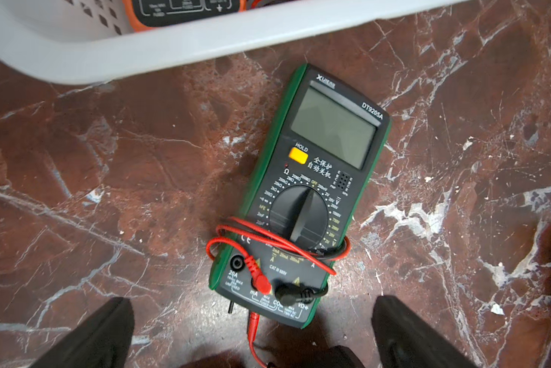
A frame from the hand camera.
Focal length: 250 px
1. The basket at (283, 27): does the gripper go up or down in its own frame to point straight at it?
up
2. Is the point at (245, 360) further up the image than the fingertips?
no
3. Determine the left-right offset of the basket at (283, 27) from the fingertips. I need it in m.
right by 0.013 m
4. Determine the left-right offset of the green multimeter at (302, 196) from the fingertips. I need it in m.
right by 0.036 m
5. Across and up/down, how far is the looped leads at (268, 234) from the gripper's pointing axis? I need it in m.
right by 0.011 m, down by 0.024 m
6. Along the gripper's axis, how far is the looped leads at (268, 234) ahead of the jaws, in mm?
67 mm
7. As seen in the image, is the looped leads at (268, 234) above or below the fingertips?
above
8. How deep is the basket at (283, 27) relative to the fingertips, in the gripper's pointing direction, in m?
0.052 m
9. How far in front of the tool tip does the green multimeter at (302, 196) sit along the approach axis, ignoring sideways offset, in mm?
90 mm
